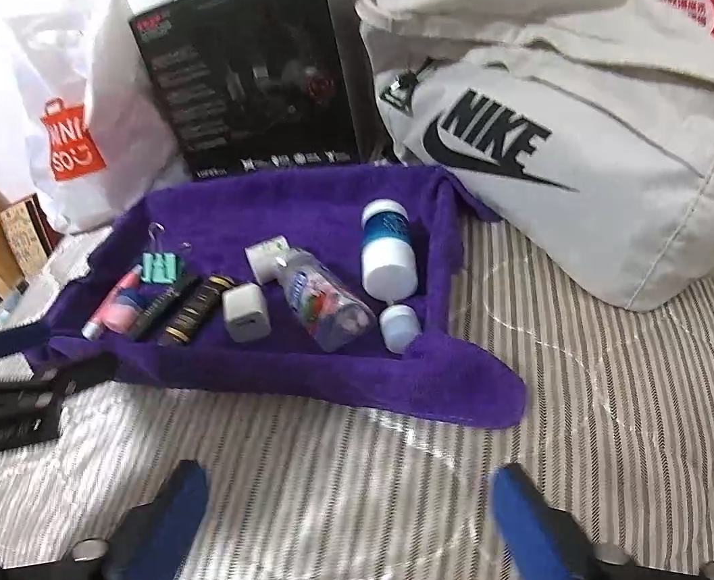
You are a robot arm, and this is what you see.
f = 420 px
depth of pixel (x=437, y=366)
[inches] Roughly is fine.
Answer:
8 in.
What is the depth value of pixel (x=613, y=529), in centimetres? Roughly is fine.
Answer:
16 cm.
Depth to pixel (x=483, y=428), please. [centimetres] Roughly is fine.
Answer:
21 cm.
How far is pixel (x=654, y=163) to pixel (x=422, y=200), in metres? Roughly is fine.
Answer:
0.19 m.
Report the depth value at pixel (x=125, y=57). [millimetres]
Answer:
344 mm.
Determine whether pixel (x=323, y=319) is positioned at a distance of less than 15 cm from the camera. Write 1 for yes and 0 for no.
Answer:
0
